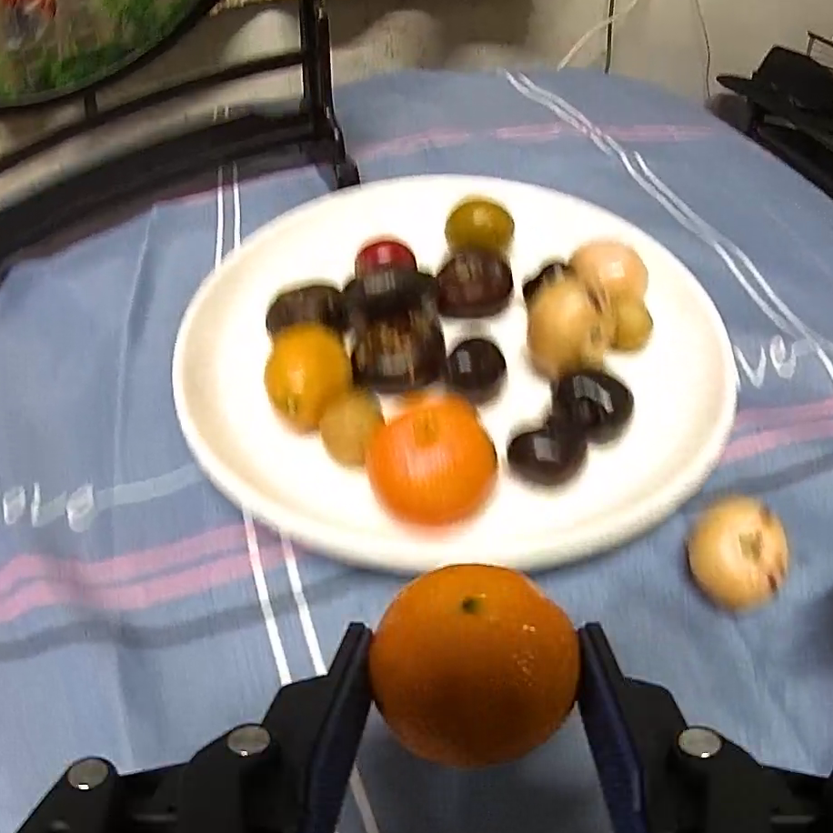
[INFO] viewer distance to the orange at 474,656: 4 in
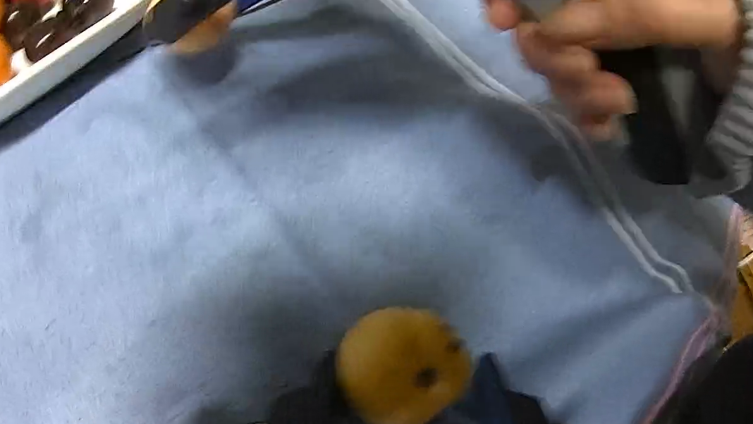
[INFO] viewer distance to the small yellow fruit at 403,364: 4 in
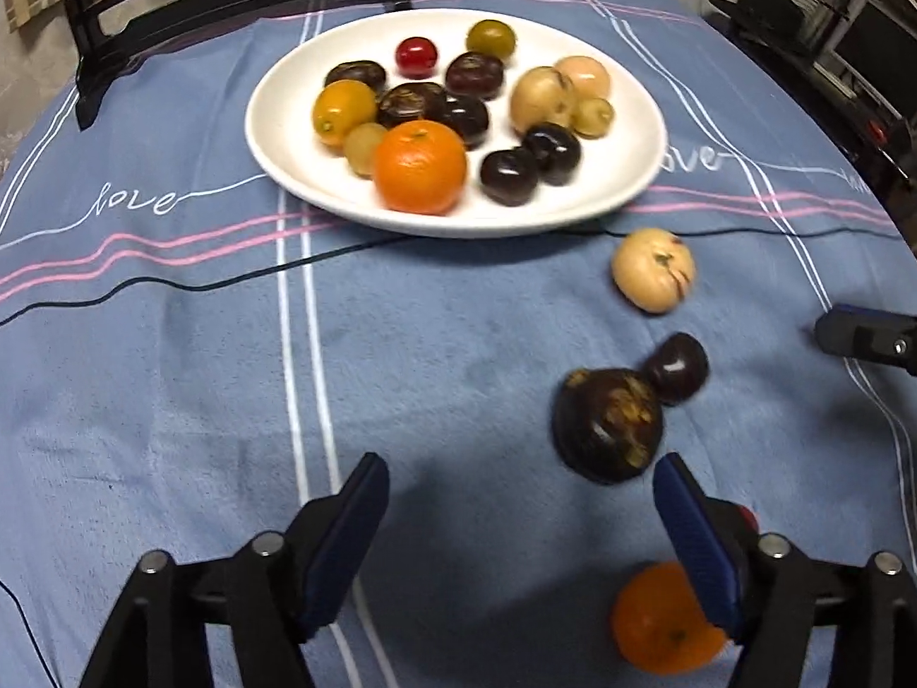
[INFO] viewer distance to the cloth at 160,416: 5 in
